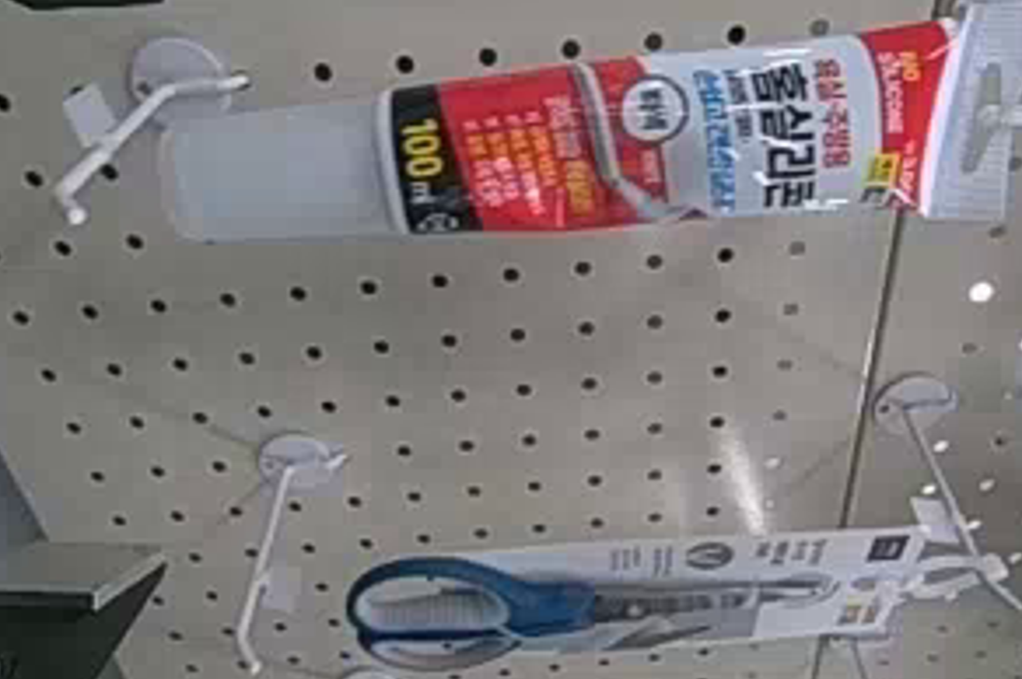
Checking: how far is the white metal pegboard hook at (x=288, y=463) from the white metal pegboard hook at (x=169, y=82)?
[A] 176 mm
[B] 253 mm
A
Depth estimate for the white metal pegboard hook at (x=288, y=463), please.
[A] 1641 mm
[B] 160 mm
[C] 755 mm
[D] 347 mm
D
